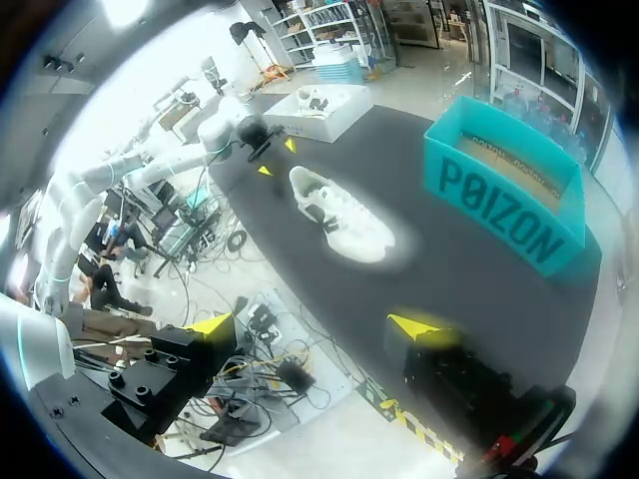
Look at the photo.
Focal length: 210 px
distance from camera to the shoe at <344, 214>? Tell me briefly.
From where the picture was taken, the shoe at <344, 214> is about 0.417 metres away.
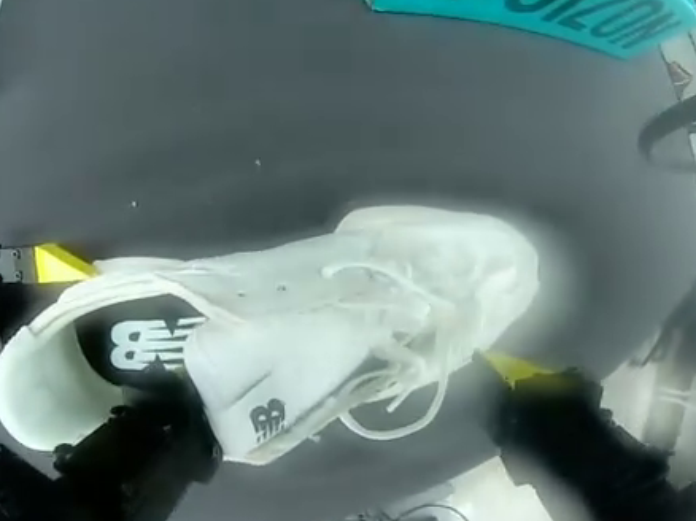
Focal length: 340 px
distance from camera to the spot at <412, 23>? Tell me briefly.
From where the picture was taken, the spot at <412, 23> is about 0.209 metres away.
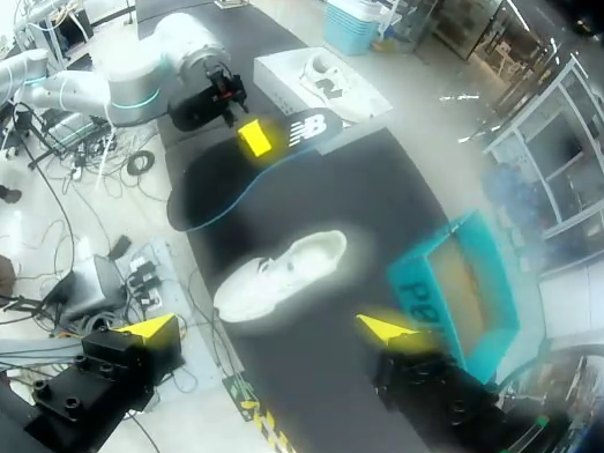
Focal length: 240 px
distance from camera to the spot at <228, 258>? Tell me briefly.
From where the picture was taken, the spot at <228, 258> is about 0.517 metres away.
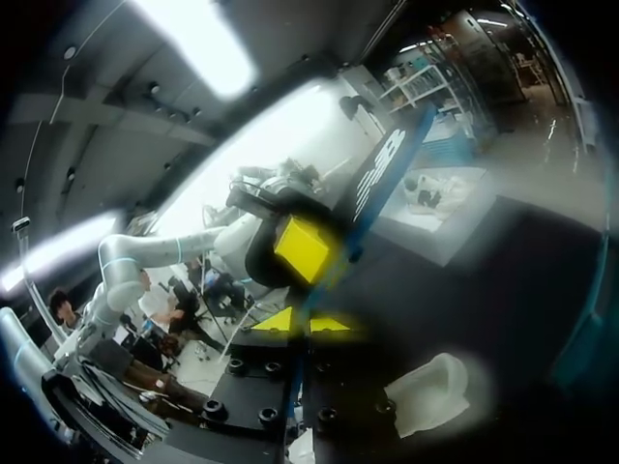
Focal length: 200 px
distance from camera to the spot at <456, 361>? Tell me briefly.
From where the picture was taken, the spot at <456, 361> is about 0.139 metres away.
